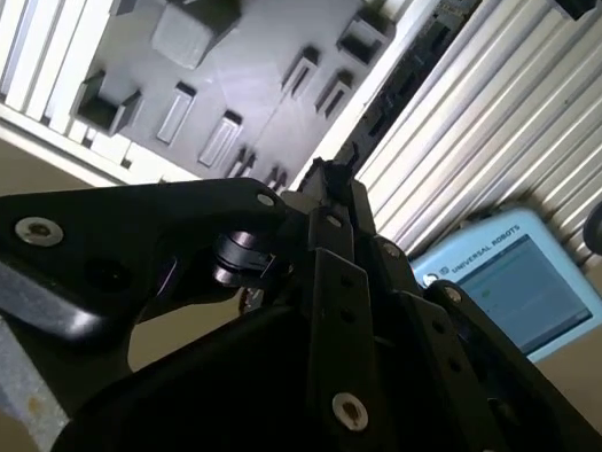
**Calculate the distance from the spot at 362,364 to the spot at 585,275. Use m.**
approximately 0.50 m

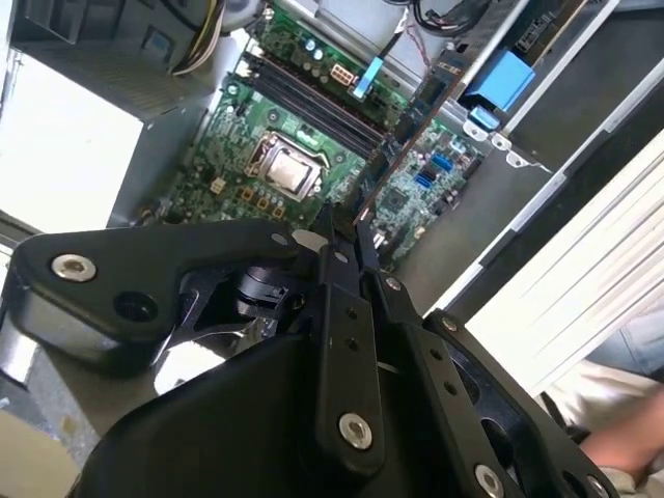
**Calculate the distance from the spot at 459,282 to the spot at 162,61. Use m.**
approximately 0.33 m

